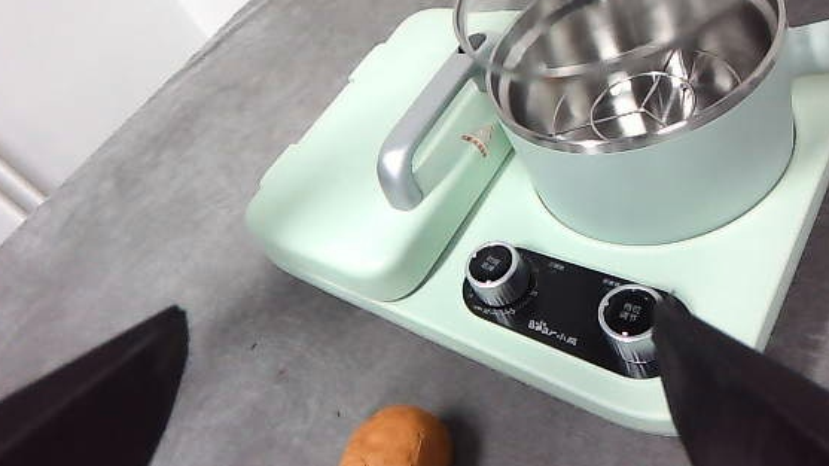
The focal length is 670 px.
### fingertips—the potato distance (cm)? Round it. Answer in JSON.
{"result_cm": 28}

